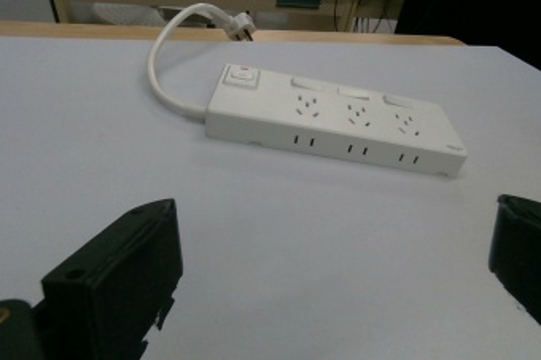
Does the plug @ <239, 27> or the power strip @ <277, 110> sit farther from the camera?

The plug

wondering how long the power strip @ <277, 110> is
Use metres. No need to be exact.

About 0.21 metres

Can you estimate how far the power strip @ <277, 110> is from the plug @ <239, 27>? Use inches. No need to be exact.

About 9 inches

